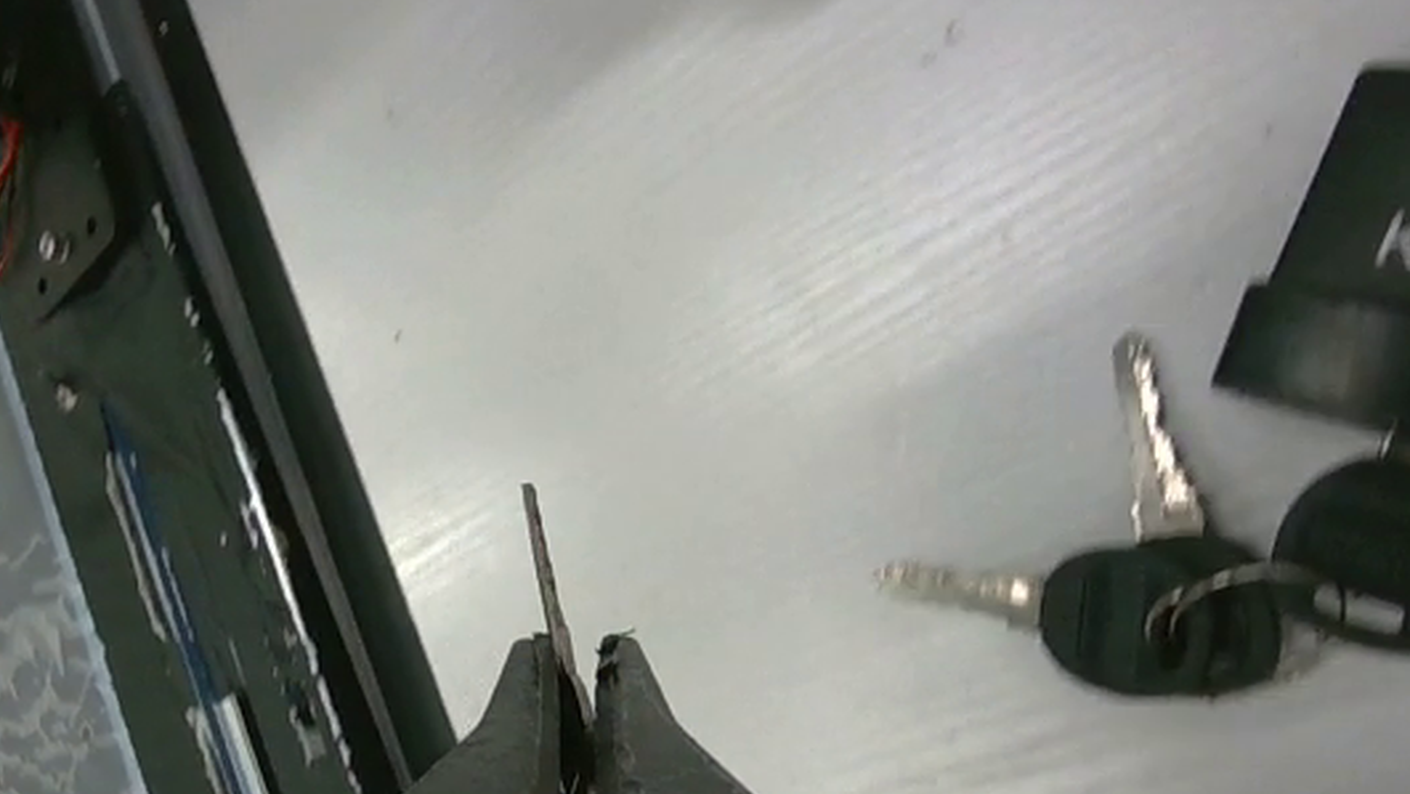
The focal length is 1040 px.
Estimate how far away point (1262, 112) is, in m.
0.166
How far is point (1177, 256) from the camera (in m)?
0.175
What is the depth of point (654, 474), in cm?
24.3
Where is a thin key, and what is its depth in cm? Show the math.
Location: (1167, 508)
Opposite edges: (1148, 344), (1171, 533)
Size in pixels = √((1171 − 1148)² + (533 − 344)²) = 190 px
Real size ≈ 3.3 cm
Distance = focal length × real size / size in pixels = 1040 × 3.3 / 190 = 18.1 cm
